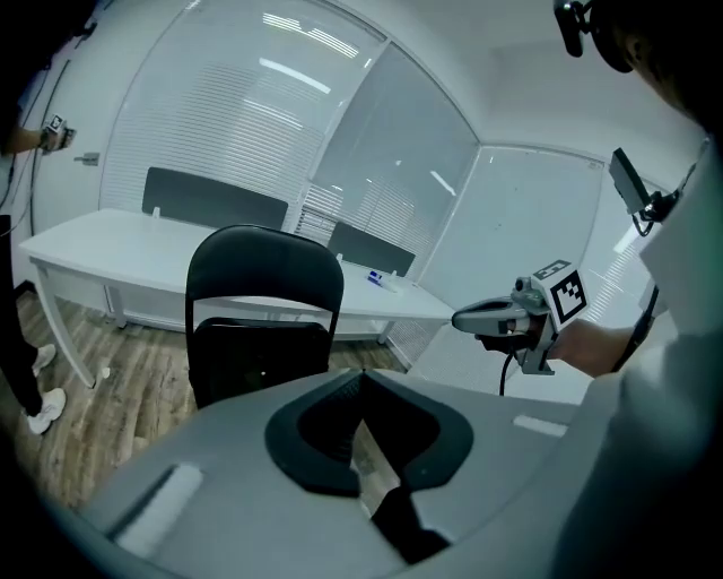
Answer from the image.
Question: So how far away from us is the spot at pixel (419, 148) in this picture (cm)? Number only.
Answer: 101.2

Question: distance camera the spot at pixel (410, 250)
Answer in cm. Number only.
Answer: 145.3

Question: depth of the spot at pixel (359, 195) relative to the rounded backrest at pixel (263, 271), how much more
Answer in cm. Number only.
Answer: 61.0

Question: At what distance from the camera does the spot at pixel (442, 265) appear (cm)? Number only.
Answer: 148.5

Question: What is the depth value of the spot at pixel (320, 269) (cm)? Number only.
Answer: 48.9

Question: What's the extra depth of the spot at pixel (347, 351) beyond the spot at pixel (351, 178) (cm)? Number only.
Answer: 55.1

